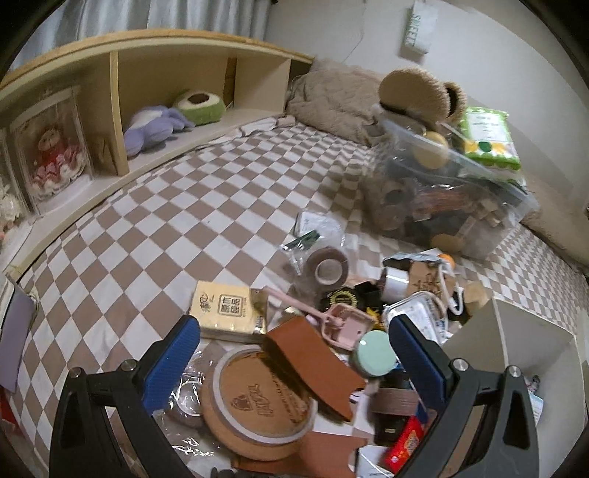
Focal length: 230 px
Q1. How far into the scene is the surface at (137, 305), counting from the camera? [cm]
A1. 19.7 centimeters

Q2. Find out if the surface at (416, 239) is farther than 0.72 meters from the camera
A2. no

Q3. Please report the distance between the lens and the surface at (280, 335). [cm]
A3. 17.8 centimeters

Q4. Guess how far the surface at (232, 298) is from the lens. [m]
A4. 0.208 meters

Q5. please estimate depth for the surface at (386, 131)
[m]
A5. 0.280 meters

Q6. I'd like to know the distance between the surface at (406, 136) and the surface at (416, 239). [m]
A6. 0.214 meters

